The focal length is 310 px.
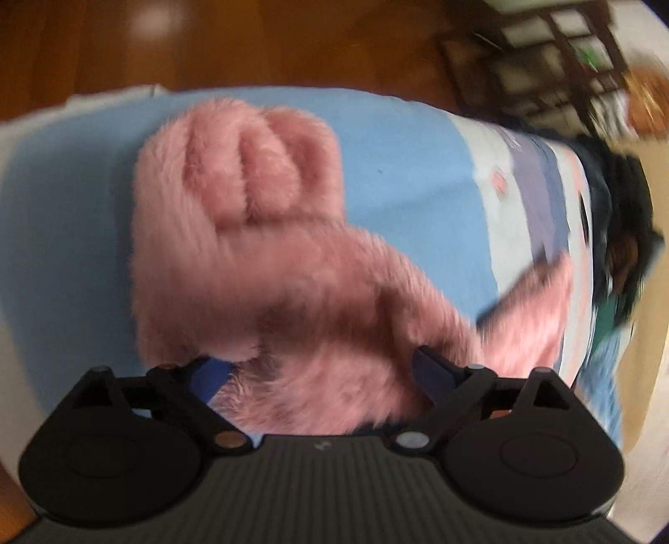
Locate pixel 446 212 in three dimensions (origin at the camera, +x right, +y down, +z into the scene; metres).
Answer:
(0.125, -0.068, 0.302)

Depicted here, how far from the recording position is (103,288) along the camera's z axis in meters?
0.148

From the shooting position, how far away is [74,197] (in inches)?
5.32

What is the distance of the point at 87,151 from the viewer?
137 mm

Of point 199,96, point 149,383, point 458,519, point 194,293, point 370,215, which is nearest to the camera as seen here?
point 458,519

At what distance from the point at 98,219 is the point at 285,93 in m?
0.161

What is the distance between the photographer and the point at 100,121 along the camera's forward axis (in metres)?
0.139

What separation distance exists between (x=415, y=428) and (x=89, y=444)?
0.250ft

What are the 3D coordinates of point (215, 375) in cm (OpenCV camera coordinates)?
(-4.5, 4.0, 11.8)

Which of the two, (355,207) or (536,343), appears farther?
(536,343)

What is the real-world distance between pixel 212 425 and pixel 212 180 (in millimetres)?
105

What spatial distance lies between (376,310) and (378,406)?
0.048 m

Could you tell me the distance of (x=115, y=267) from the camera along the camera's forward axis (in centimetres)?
15.2

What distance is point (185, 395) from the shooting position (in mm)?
78

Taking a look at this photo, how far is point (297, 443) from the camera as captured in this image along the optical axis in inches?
2.37

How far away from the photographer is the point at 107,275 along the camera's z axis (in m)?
0.149

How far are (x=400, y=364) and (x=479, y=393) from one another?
62mm

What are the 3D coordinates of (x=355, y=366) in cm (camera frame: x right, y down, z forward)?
(1.4, 4.1, 14.0)

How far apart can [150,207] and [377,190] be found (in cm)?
18.2

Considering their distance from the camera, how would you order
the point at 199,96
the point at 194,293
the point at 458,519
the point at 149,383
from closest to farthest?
the point at 458,519 < the point at 149,383 < the point at 194,293 < the point at 199,96

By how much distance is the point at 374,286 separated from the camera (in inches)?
5.43

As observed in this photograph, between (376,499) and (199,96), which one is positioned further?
(199,96)

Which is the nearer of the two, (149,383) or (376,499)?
(376,499)
